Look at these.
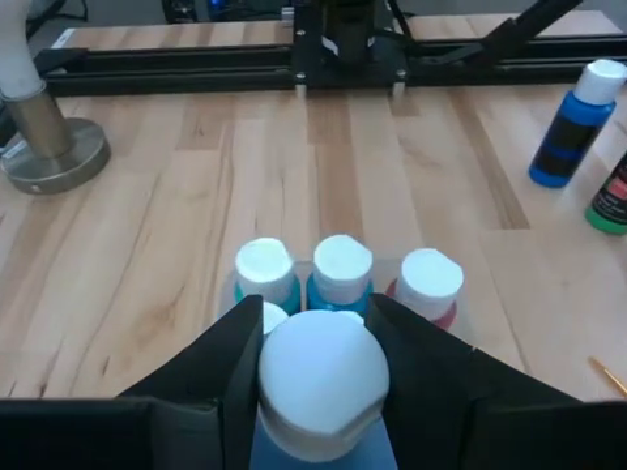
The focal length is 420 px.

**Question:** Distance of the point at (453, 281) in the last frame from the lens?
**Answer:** approx. 18.8 cm

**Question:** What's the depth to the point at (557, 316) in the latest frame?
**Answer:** approx. 29.4 cm

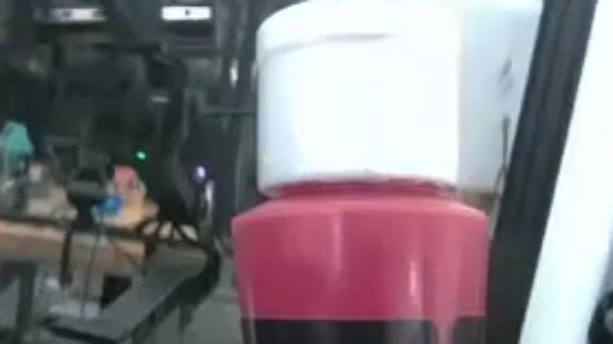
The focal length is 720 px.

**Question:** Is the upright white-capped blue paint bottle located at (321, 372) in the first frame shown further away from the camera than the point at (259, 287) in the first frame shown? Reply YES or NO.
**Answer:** NO

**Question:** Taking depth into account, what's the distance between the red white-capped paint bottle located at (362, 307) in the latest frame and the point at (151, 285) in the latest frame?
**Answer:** approx. 68.8 cm

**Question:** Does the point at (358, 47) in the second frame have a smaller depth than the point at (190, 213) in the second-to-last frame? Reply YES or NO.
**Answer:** YES

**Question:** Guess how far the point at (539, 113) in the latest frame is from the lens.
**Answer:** approx. 63.3 cm

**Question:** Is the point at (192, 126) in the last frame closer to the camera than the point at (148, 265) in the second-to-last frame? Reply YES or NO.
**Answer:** NO

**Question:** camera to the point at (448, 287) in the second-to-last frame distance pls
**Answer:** approx. 18.7 cm

